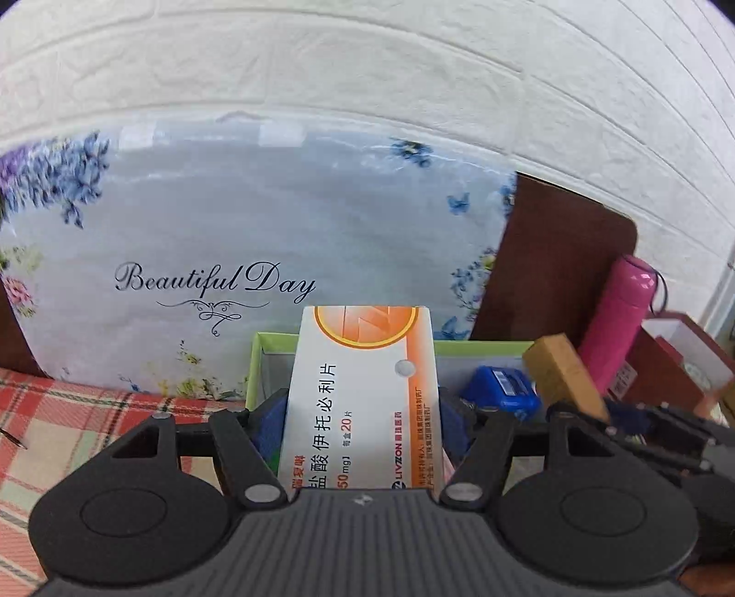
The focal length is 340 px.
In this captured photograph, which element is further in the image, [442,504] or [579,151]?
[579,151]

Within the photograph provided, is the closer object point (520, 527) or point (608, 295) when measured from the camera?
point (520, 527)

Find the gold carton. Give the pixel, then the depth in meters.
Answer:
(562, 372), 0.283 meters

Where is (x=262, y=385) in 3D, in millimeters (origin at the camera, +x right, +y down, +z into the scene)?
(-81, 62, 267)

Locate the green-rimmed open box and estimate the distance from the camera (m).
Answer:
(271, 341), 0.271 m

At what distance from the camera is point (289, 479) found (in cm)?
11.3

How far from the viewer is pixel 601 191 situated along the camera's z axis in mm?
289

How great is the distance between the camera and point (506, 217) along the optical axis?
0.266 m

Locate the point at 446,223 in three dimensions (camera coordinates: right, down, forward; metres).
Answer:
(0.067, -0.069, 0.261)

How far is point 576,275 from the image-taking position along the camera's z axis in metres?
0.318

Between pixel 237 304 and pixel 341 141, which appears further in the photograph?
pixel 237 304

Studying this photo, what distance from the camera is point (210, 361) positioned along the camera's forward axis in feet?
0.979

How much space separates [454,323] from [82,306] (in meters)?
0.357

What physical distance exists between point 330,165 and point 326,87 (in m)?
0.062

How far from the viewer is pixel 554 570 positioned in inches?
1.40

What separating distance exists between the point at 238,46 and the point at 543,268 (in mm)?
331

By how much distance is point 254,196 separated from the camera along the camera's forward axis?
22.4 cm

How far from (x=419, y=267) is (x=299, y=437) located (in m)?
0.190

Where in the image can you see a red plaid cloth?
[69,427]

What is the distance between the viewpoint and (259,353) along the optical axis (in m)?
0.259
